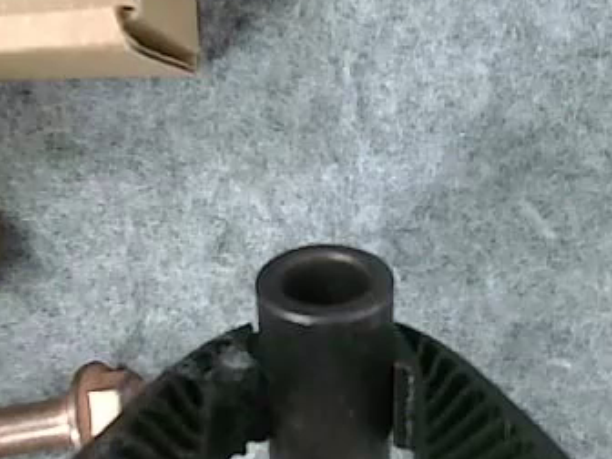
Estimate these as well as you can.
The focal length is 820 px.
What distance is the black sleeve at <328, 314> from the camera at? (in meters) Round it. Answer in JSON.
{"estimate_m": 0.11}

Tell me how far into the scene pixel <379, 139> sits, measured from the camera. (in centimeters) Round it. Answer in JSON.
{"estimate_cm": 16}

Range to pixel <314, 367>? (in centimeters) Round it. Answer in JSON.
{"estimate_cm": 11}

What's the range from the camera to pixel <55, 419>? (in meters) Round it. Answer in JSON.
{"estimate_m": 0.16}

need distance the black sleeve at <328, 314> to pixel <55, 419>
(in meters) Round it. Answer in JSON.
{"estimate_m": 0.07}

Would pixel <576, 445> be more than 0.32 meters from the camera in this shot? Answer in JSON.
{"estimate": false}

